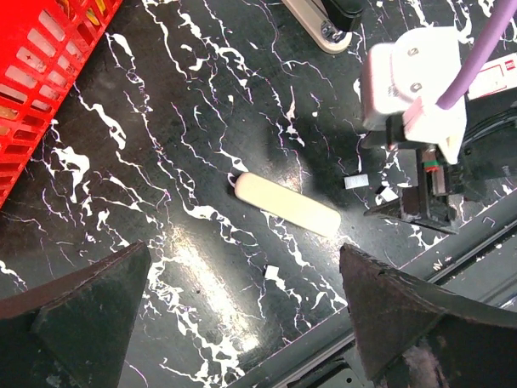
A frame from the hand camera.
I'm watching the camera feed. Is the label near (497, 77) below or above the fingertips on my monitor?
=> Above.
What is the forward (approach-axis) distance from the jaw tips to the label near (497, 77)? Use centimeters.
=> 25.6 cm.
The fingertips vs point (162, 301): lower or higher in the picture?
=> Higher.
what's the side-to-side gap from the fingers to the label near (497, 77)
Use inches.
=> 10.7 in to the right.
